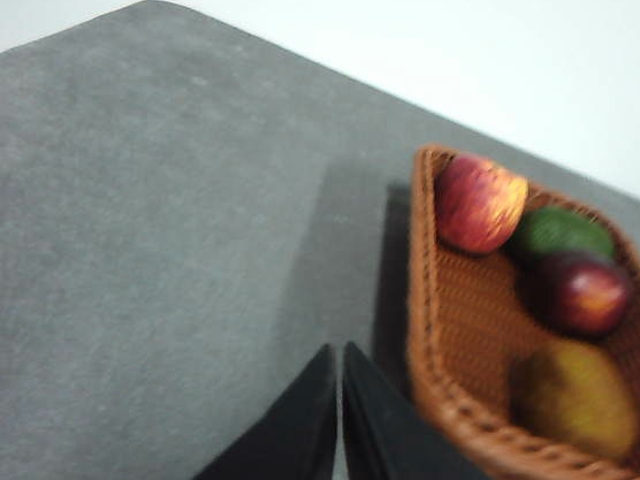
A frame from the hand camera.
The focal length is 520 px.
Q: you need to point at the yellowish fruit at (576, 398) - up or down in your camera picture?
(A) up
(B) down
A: B
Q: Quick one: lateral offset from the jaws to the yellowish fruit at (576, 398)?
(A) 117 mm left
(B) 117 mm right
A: B
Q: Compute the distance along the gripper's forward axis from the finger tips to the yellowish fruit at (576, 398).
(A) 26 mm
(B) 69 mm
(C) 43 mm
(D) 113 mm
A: D
